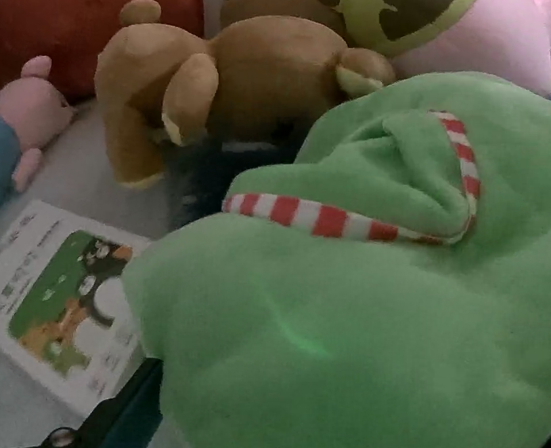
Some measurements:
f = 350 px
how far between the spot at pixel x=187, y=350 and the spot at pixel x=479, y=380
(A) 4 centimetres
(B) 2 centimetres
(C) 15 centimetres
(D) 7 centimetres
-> D
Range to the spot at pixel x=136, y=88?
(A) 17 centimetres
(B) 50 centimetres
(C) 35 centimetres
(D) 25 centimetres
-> A
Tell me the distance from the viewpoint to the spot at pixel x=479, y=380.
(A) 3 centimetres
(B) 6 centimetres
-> B
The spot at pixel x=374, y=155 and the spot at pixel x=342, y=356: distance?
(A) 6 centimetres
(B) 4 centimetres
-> A
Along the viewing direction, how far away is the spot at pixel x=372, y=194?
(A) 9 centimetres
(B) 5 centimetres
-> A
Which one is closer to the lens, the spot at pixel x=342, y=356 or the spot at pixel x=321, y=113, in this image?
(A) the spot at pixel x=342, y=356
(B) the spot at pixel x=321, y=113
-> A
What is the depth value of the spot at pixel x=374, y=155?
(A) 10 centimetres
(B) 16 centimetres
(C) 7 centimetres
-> A
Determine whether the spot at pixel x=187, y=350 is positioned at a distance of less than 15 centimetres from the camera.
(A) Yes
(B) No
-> A
